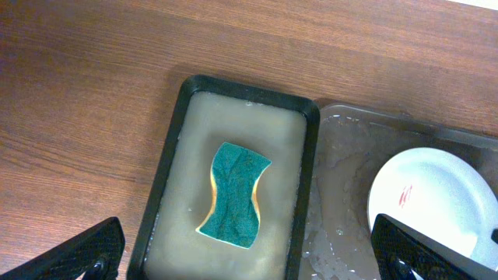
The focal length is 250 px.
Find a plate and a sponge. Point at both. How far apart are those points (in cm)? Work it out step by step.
Plate: pixel (431, 191), depth ≈ 36.2 cm
Sponge: pixel (230, 224), depth ≈ 29.3 cm
Difference in the image plane ≈ 28.6 cm
Depth difference = 36.2 − 29.3 = 6.9 cm
Distance = √(difference in the image plane² + depth difference²) = √(28.6² + 6.9²) = 29.4 cm
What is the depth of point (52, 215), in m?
0.312
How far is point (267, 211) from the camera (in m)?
0.334
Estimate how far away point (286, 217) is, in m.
0.334
